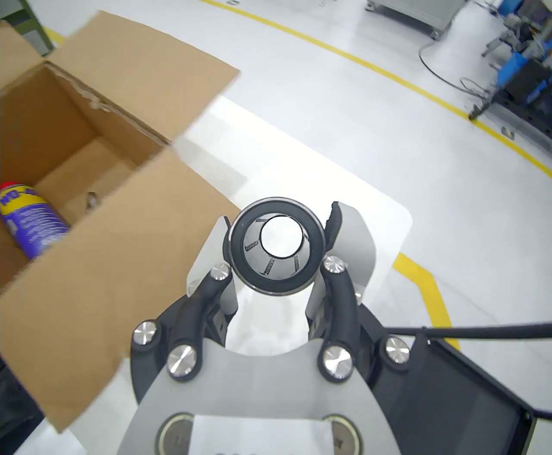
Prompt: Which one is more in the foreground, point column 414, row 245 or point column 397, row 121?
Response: point column 414, row 245

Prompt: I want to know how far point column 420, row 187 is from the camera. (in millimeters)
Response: 1191

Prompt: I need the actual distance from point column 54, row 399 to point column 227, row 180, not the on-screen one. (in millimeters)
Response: 341

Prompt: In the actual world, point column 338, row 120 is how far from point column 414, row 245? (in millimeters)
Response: 949

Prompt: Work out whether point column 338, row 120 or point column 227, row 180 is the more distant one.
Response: point column 338, row 120

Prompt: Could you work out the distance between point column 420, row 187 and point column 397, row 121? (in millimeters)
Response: 573

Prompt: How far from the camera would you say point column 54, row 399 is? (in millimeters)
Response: 137

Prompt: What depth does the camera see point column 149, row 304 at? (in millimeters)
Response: 167

